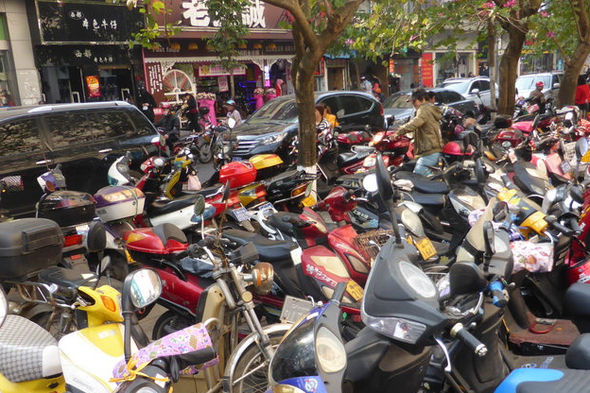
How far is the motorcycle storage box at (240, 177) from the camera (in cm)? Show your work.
Endpoints: (219, 174), (257, 174)
Real size ≈ 36.4 cm
Size in pixels = 257 - 219 = 38 px
Focal length ≈ 680 px
Distance from the camera = focal length · real size / size in pixels = 680 · 36.4 / 38 = 651.4 cm
